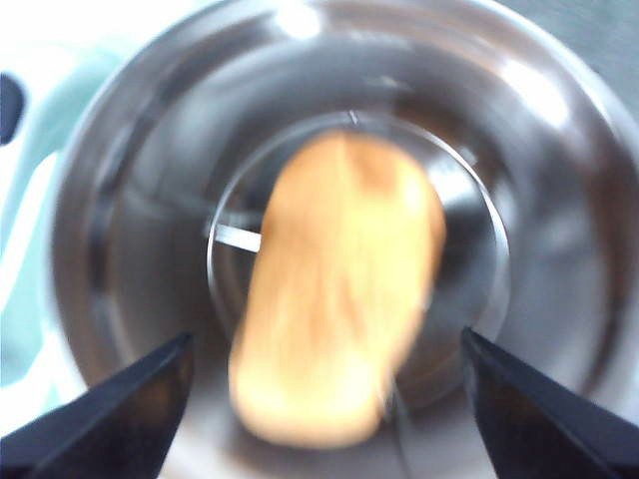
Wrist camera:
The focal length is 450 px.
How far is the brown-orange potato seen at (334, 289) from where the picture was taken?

Approximately 129 mm.

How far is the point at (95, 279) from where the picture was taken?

Approximately 143 mm.

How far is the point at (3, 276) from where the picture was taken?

Approximately 167 mm.

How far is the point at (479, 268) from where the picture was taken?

Approximately 184 mm.

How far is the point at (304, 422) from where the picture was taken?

Approximately 131 mm.

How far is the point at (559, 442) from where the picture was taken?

Approximately 78 mm.

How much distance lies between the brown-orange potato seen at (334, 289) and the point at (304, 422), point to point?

About 40 mm, straight-line.

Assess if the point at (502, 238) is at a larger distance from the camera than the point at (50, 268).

Yes.

